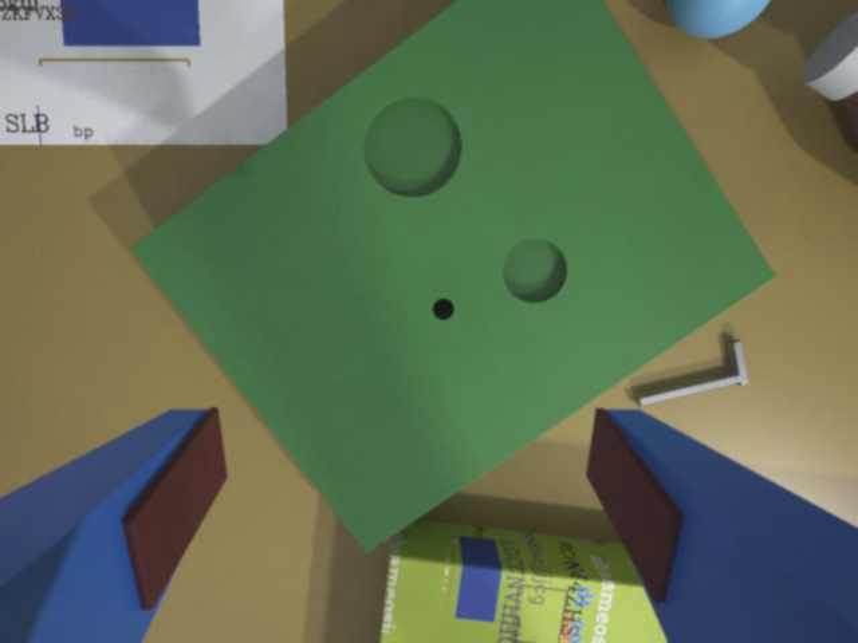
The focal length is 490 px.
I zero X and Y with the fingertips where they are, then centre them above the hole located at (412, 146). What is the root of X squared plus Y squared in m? 0.084
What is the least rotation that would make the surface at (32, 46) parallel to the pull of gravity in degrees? 90
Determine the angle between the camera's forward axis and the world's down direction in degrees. 7
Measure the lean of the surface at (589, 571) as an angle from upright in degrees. 0
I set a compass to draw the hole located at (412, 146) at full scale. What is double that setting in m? 0.039
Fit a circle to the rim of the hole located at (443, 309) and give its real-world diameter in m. 0.009
